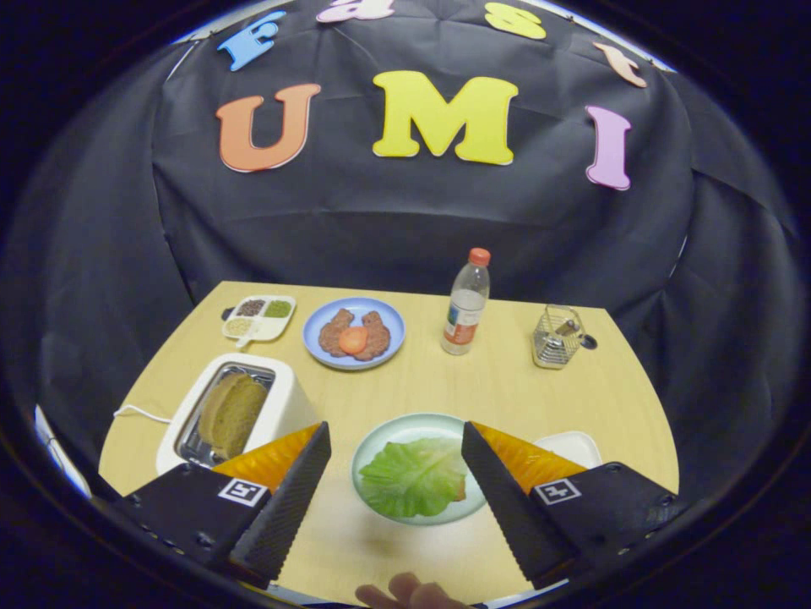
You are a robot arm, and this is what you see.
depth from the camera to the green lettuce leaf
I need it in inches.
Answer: From the lens, the green lettuce leaf is about 11.3 inches away.
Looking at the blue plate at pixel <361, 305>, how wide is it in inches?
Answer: The blue plate at pixel <361, 305> has a width of 8.1 inches.
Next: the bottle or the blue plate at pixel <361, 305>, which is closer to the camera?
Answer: Comparing the bottle and the blue plate at pixel <361, 305>, the smaller distance from the camera belongs to the bottle.
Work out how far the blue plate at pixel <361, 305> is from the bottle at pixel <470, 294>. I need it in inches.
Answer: The Euclidean distance from the blue plate at pixel <361, 305> to the bottle at pixel <470, 294> measures 10.6 inches.
